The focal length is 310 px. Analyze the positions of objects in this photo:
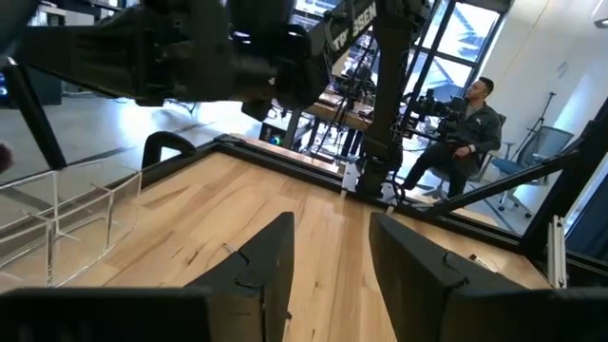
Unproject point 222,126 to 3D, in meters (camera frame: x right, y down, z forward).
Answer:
(-1.013, -0.573, 3.745)

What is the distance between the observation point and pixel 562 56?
328.4 centimetres

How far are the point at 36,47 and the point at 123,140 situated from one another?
9.138 ft

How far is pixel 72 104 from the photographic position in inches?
119.05

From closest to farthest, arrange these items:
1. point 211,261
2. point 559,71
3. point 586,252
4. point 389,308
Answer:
point 389,308 < point 211,261 < point 586,252 < point 559,71

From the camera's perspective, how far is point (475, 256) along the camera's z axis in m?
0.59

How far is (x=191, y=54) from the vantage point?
7.58 inches

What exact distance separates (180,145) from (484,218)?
0.74 m

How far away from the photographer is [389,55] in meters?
0.52

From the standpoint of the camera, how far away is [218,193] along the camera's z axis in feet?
1.76

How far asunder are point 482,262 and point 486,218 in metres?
0.24

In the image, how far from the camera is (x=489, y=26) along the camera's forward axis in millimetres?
3528

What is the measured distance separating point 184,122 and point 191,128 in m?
0.24

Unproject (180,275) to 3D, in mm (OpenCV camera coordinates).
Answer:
(-140, 113, 340)

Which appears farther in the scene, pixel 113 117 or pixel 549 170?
pixel 113 117

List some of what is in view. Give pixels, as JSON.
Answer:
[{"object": "person", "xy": [471, 123]}, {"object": "clear plastic holder", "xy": [66, 218]}]

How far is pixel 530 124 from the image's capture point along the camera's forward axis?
3.50 metres

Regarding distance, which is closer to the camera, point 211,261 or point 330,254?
point 211,261
